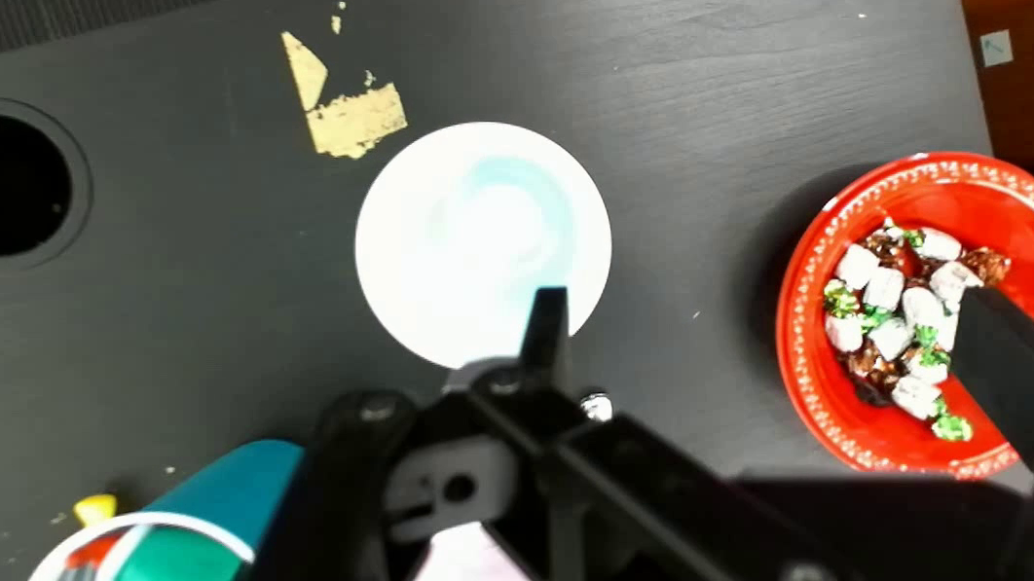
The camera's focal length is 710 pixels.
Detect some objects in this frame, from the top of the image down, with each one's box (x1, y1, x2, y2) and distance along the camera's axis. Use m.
- white plate: [355, 123, 611, 368], 0.275 m
- white candy piece: [914, 228, 962, 261], 0.395 m
- white candy piece: [834, 244, 879, 291], 0.394 m
- white candy piece: [863, 267, 905, 311], 0.396 m
- white candy piece: [901, 287, 944, 329], 0.390 m
- white candy piece: [825, 315, 863, 352], 0.394 m
- white candy piece: [868, 317, 913, 361], 0.401 m
- white candy piece: [903, 347, 948, 384], 0.397 m
- white candy piece: [891, 376, 942, 420], 0.389 m
- teal cup: [30, 440, 303, 581], 0.306 m

